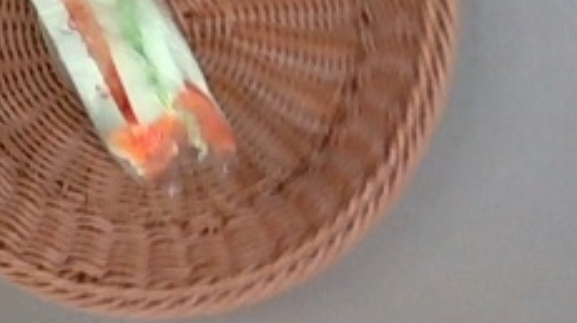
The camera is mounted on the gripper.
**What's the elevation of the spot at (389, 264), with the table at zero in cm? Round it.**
0 cm

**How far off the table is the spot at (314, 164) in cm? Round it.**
2 cm

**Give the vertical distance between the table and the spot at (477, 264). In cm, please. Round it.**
0 cm

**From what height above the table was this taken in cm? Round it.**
52 cm

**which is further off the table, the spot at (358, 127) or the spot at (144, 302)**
the spot at (144, 302)

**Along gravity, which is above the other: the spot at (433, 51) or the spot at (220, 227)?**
the spot at (433, 51)

